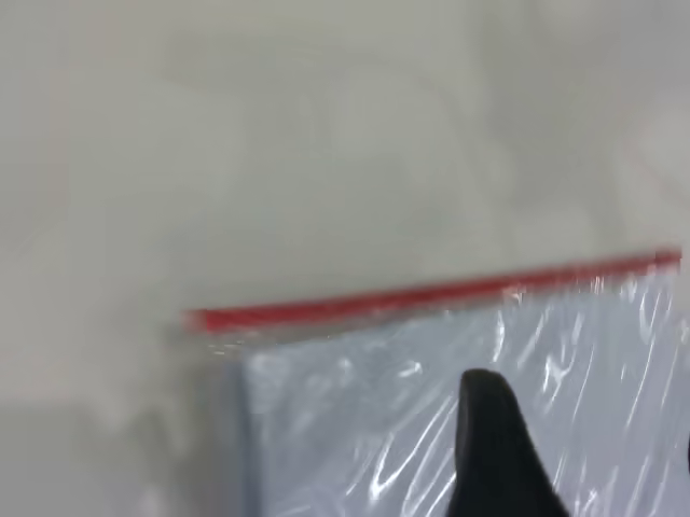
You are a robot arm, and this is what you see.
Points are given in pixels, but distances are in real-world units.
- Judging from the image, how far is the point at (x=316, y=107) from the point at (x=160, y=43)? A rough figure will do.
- About 75 mm.
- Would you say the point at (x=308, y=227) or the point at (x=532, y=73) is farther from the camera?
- The point at (x=532, y=73).
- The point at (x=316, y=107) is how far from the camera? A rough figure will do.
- About 318 mm.
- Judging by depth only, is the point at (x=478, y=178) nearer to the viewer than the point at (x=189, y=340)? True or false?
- False.
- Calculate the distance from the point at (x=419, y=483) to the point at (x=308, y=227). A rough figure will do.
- About 125 mm.
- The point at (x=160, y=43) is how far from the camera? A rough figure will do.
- About 287 mm.
